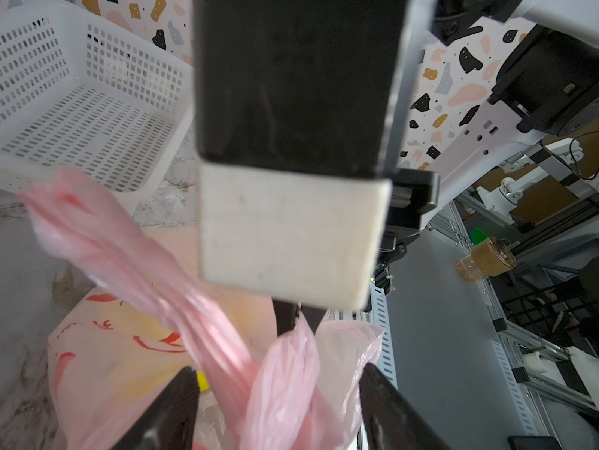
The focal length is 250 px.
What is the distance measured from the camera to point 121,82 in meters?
0.47

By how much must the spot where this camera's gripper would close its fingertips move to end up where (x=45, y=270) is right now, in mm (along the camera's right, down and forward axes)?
(-294, -4, 179)

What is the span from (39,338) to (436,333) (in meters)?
0.67

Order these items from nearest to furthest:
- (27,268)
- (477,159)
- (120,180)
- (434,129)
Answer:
(27,268), (477,159), (120,180), (434,129)

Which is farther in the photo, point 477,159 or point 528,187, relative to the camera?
point 528,187

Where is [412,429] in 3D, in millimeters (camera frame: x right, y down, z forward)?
(28, 48, 63)

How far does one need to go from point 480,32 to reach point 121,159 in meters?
0.72

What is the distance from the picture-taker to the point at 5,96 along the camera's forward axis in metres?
0.32

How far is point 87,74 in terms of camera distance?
0.45 meters

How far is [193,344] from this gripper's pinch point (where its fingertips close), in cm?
3.6

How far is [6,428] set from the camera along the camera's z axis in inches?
7.72

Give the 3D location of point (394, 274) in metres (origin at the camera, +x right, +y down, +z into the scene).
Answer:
(0.219, 0.110, 0.610)

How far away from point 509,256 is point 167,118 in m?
0.92

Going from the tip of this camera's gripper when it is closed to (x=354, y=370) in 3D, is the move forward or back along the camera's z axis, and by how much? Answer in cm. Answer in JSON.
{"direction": "forward", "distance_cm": 12.7}

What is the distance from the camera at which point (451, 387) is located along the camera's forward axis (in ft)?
1.63

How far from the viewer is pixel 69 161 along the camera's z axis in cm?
35.4

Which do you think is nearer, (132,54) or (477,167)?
(477,167)

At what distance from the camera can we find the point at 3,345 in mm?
222

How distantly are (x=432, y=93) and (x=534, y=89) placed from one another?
0.37 meters

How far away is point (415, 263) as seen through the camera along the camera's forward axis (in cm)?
68.9

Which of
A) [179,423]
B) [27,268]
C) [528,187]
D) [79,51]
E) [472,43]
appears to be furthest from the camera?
[528,187]

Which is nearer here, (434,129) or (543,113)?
(543,113)

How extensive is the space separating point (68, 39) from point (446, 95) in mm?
768

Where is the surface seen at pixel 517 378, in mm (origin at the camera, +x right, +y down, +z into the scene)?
(505, 335, 619)

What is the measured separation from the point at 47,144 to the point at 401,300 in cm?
69.5

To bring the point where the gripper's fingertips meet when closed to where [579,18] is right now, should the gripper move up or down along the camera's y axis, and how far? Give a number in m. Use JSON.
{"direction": "up", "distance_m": 0.191}

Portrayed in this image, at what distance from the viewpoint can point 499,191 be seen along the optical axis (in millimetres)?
1235
